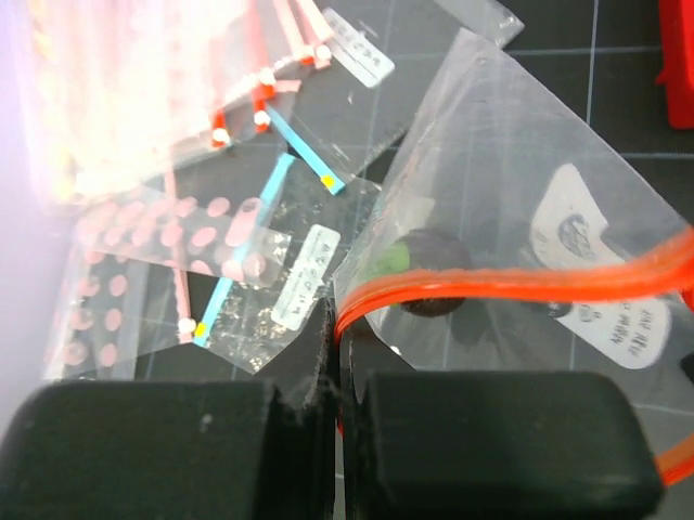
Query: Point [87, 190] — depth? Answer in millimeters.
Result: 513
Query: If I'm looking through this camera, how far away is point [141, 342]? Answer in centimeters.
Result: 46.9
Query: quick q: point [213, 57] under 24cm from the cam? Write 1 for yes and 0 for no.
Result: 0
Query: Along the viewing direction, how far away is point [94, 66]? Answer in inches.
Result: 20.0
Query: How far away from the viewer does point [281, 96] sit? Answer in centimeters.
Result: 48.3
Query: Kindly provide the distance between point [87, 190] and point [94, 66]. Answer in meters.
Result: 0.149
